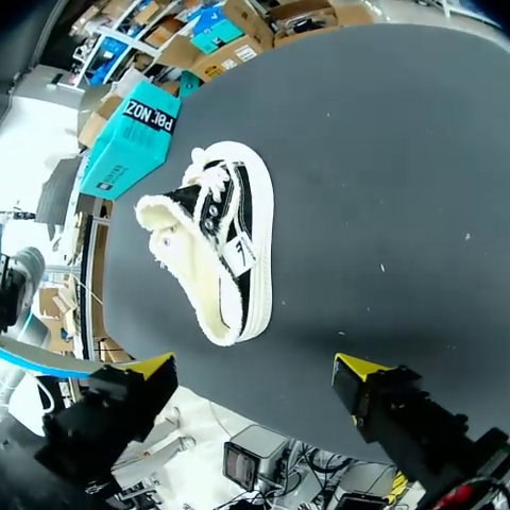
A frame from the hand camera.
### If the camera pans steadily, which direction, left or right, makes the box seen at column 133, row 143 drop out of view soonest?
right

### Of two statements, 'the box seen at column 133, row 143 is left of the centre' and 'the box seen at column 133, row 143 is right of the centre', which is false, the second or the first?
the second

